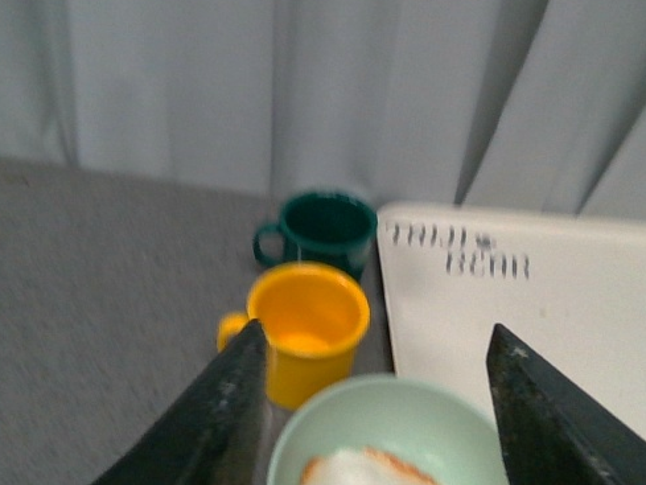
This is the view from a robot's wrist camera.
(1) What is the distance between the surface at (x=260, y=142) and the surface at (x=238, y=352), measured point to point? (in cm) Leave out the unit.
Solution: 43.8
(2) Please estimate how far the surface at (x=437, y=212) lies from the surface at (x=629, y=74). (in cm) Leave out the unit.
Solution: 20.1
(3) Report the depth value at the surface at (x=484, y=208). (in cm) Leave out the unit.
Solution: 52.3
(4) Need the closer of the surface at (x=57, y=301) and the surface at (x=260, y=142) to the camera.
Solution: surface at (x=57, y=301)
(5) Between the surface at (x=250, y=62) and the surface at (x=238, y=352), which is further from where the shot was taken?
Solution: surface at (x=250, y=62)
